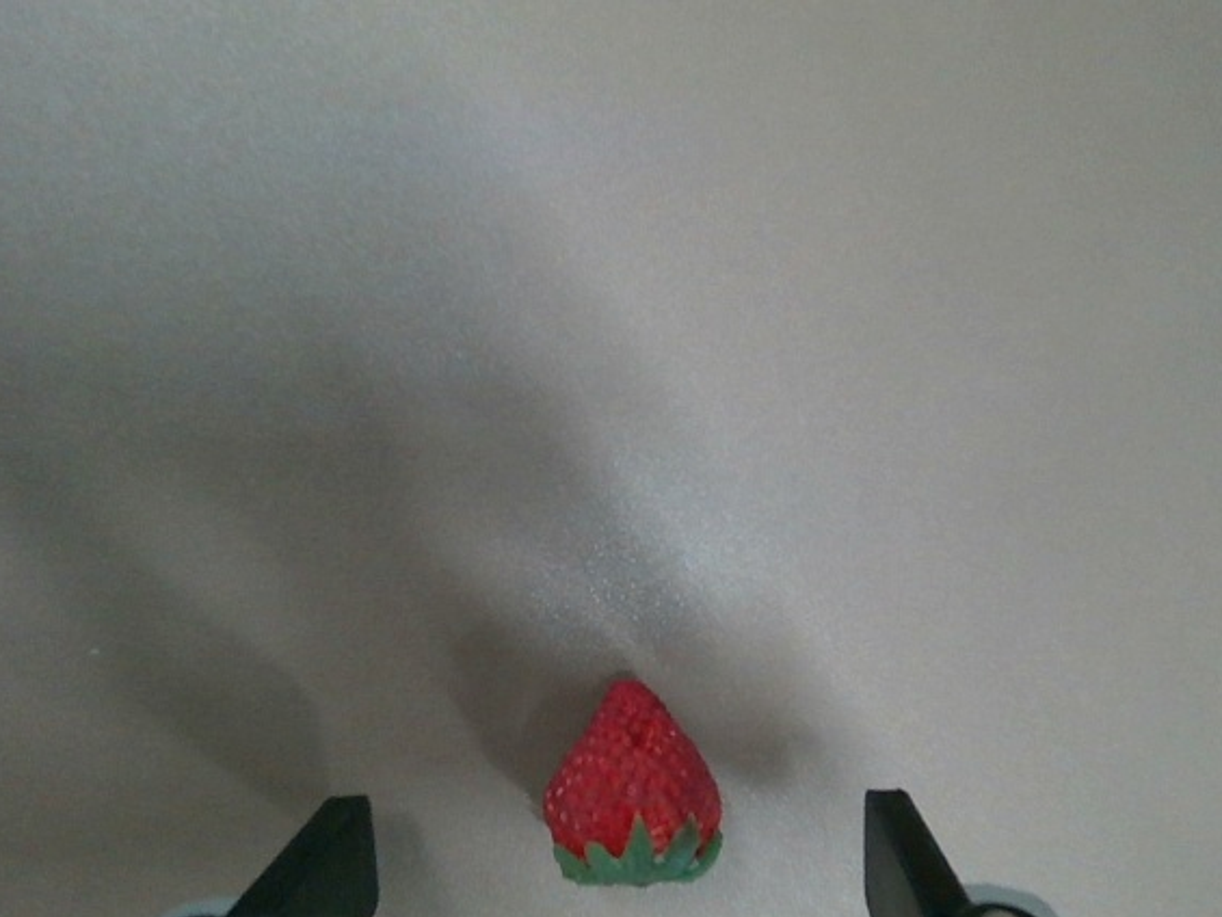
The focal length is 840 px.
> Where along the depth axis is the strawberry at column 634, row 809, counting from the camera? (Unit: mm) Reply in plain English.
From the lens, the strawberry at column 634, row 809 is about 136 millimeters away.
> What's the minimum gripper opening that fits around the strawberry at column 634, row 809? (Unit: mm) Reply in plain English.
The width of the strawberry at column 634, row 809 is 29 millimeters.
